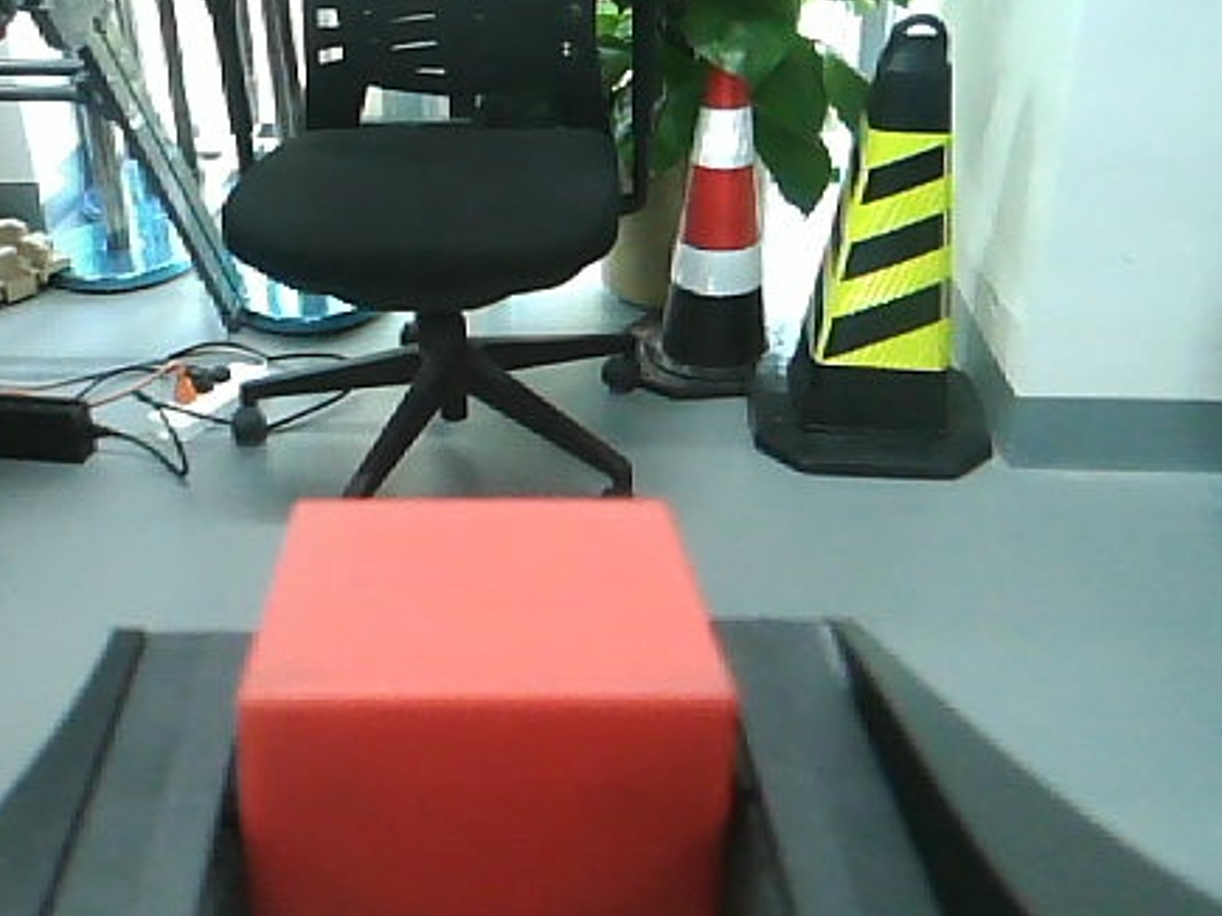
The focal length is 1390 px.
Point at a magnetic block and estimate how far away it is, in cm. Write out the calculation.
Location: (487, 734)
Endpoints: (240, 779), (731, 779)
Size in the image = 731 - 240 = 491 px
True size ~ 2.9 cm
Distance = focal length * true size / size in the image = 1390 * 2.9 / 491 = 8.2 cm
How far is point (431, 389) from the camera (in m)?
1.917
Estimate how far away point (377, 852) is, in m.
0.084
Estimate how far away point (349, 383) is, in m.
2.031
